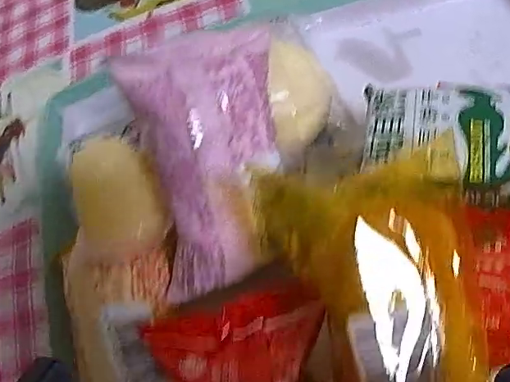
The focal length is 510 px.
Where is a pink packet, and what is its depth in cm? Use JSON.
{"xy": [198, 100], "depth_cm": 16.3}
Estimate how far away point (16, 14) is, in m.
0.341
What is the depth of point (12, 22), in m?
0.339
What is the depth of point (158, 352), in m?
0.166
